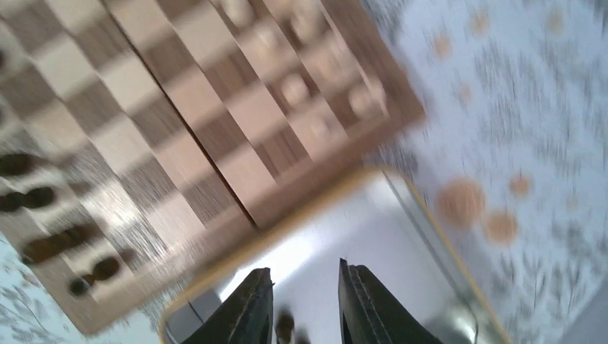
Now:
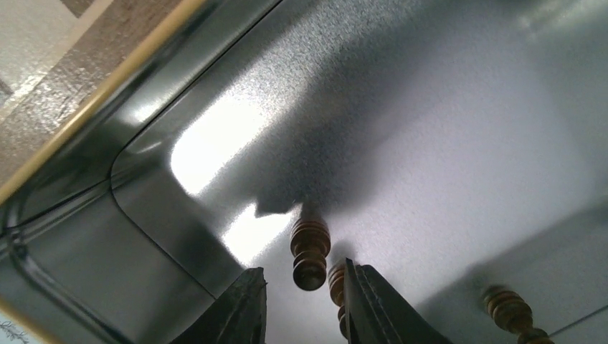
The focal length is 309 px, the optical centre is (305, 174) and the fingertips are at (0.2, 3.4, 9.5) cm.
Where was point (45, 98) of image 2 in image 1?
[179, 256]
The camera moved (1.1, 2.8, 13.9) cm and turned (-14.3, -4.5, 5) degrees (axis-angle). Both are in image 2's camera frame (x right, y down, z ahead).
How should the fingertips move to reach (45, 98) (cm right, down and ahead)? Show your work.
Same point in image 1: (179, 256)
Lens distortion: small
Corrected for the turn = (179, 256) rotated by (14.3, 4.5, -5) degrees = (214, 185)
Parallax in x = 214 - 45 = 169 px
Pixels from centre = 214 - 305 = -91 px
Depth = (focal length * move right - pixels from centre * move ahead) / parallax = (309 * 1.1 - (-91) * 13.9) / 169 = (339.9 - (-1264.9)) / 169 = 1604.8 / 169 = 9.5 cm
Right of the camera ~ -8.1 cm
Down from the camera ~ -2.4 cm
Offset = (right, down, depth) - fingertips = (-8.1, -2.4, 9.5) - (0.2, 3.4, 9.5) = (-8.3, -5.8, 0.0) cm
Would closing now pinch that exact spot? no
